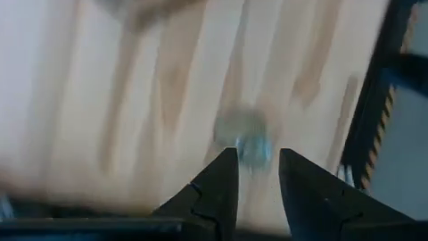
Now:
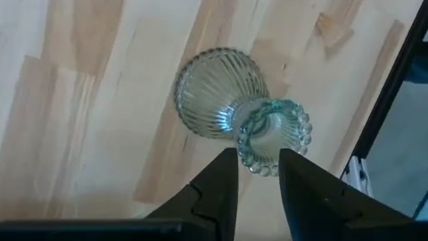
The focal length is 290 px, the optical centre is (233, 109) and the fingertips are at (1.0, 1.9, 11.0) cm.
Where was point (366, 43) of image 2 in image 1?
[332, 92]
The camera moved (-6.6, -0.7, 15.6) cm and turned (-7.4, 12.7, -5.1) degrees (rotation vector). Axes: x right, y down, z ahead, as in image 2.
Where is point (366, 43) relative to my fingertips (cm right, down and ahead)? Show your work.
In image 1: (332, 92)
Lens distortion: small
With the camera's turn undone = (332, 92) rotated by (7.4, -12.7, 5.1) degrees = (268, 61)
Parallax in x = 268 - 366 = -98 px
Pixels from centre = 268 - 233 = 35 px
Depth = (focal length × move right - pixels from centre × move ahead) / parallax = (290 × (-6.6) - 35 × 15.6) / (-98) = (-1914 - 546) / (-98) = -2460 / (-98) = 25.1 cm
Right of the camera = (x - centre x) × depth / focal length = (366 - 233) × 25.1 / 290 = 11.5 cm
Down from the camera = (y - centre y) × depth / focal length = (43 - 109) × 25.1 / 290 = -5.7 cm
Offset = (right, down, depth) - fingertips = (11.5, -5.7, 25.1) - (1.0, 1.9, 11.0) = (10.5, -7.6, 14.1) cm
If I closed now, would that point be between the fingertips? no
